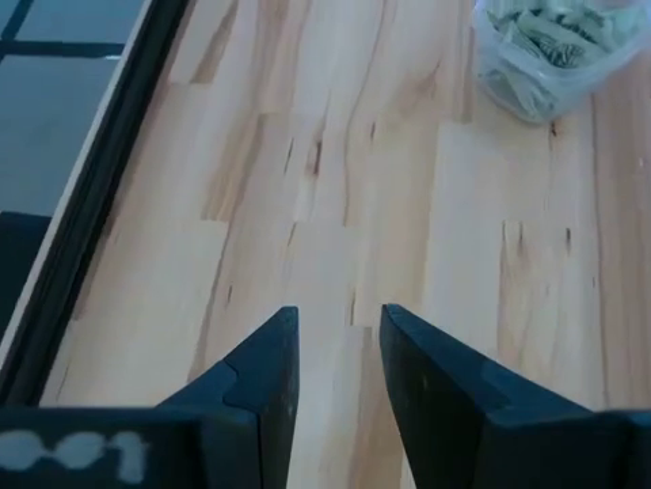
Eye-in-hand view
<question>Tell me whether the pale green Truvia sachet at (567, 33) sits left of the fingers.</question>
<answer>No.</answer>
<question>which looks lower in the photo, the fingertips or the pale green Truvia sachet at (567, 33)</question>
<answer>The fingertips.</answer>
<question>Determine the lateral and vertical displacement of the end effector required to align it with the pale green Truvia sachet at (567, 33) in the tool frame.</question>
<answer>Right by 137mm; up by 86mm.</answer>
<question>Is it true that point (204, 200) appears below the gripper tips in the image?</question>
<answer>No.</answer>
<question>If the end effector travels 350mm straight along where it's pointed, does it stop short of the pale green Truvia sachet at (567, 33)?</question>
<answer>No.</answer>
